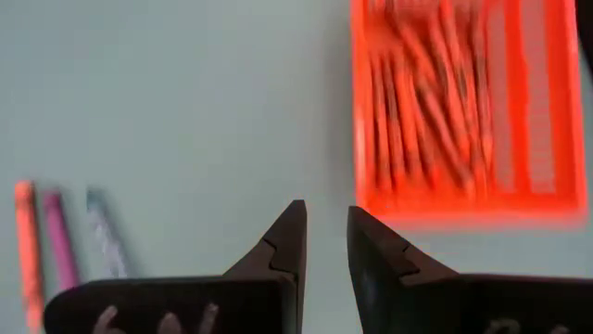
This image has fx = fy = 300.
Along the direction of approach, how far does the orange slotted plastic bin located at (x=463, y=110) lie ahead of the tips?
0.107 meters.
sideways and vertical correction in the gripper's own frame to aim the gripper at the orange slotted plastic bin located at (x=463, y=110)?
0.098 meters to the right and 0.021 meters up.
